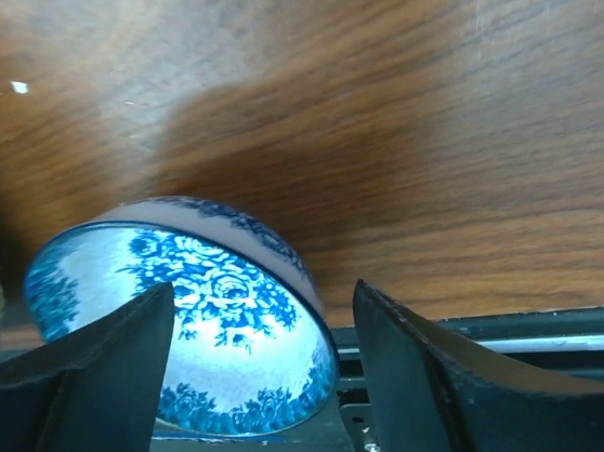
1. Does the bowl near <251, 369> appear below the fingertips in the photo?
yep
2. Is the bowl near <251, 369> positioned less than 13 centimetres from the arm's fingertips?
yep
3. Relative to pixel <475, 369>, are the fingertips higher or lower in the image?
higher
